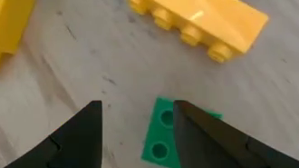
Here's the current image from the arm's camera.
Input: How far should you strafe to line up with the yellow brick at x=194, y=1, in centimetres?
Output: About 2.7 cm right.
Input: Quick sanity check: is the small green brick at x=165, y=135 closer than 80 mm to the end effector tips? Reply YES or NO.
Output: YES
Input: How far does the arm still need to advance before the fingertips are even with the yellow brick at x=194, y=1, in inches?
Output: It's 1.4 in.
